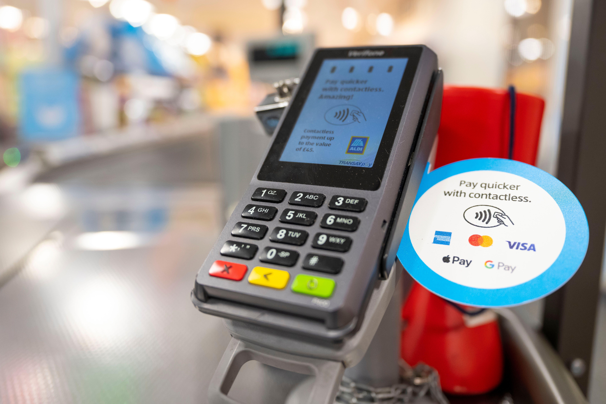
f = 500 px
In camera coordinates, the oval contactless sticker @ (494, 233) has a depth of 0.272 metres.
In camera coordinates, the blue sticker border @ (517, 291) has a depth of 0.251 metres.
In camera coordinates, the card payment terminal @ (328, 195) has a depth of 0.272 metres.
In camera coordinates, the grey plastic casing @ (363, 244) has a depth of 0.240 metres.
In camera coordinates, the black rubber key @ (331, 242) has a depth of 0.246 metres.
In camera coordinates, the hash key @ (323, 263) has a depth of 0.238 metres.
